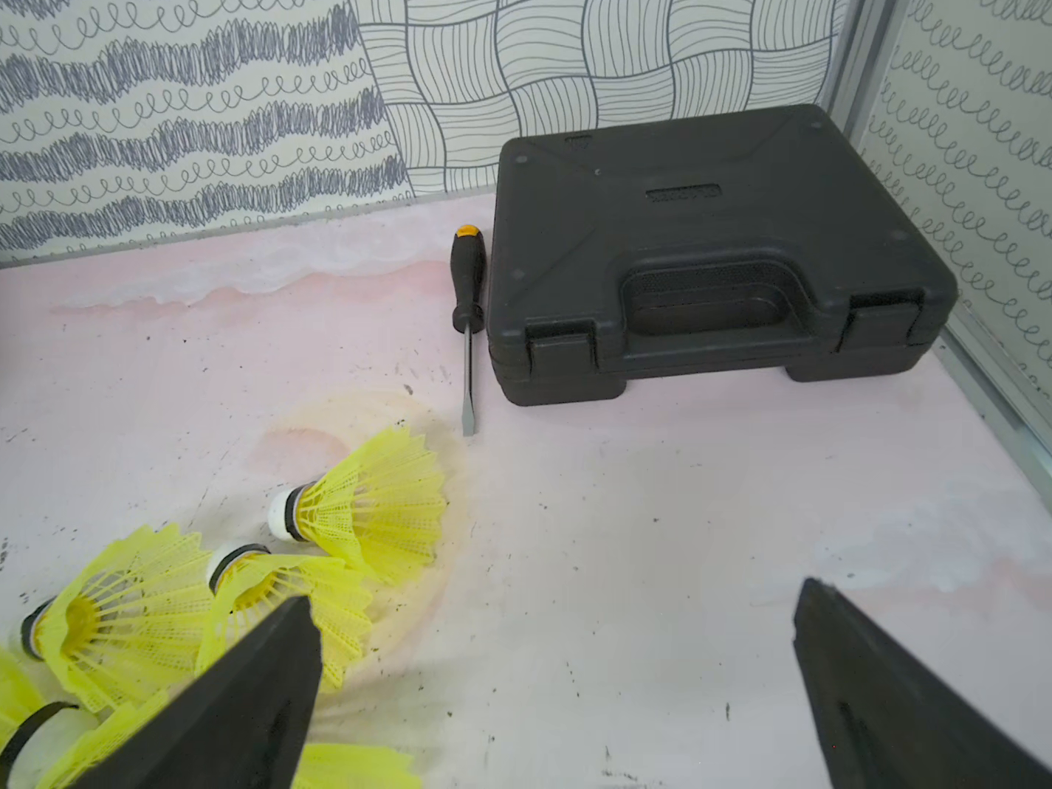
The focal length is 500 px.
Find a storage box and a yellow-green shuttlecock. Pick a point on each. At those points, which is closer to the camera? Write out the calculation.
Storage box: at (710, 243), depth ≈ 26.5 cm
Yellow-green shuttlecock: at (365, 514), depth ≈ 20.4 cm
Comparison: 20.4 < 26.5
Closer: yellow-green shuttlecock
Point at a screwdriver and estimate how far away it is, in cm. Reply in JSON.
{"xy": [469, 255], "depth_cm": 34.4}
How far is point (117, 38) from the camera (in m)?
0.355
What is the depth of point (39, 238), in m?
0.455
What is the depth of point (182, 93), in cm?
38.4
